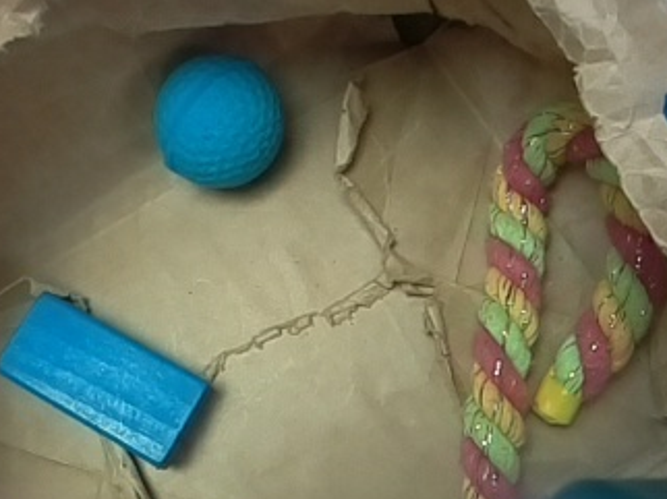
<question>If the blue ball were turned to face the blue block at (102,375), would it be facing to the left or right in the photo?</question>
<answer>left</answer>
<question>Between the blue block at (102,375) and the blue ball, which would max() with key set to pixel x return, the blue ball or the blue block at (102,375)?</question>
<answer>the blue ball</answer>
